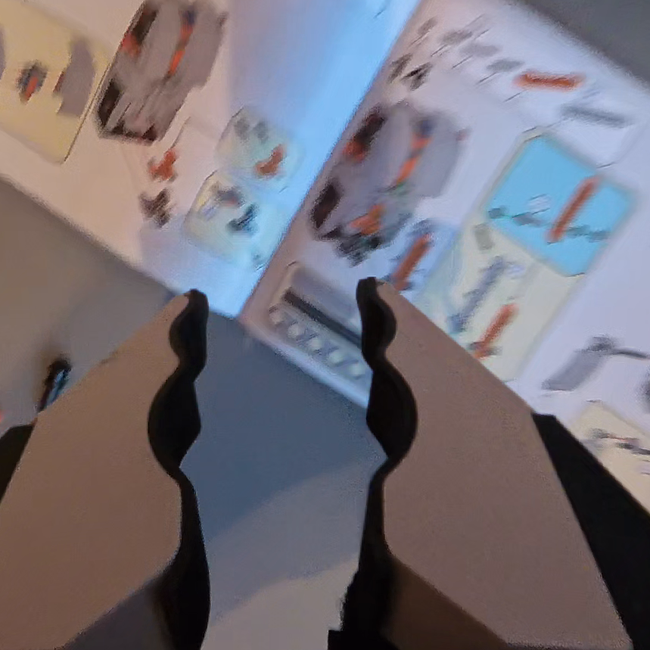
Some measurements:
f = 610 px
Query: Out of the surface at [524, 20] and the surface at [233, 472], which is closer in?
Result: surface at [524, 20]
Query: depth from camera for the surface at [394, 200]
Give it in millimeters.
Result: 196
Query: What's the z-distance of the surface at [312, 102] from the camera, in millimeters?
Result: 191
Query: Roughly how far is the surface at [312, 102] from the surface at [309, 75] in the actual scene, in millimeters?
Result: 8
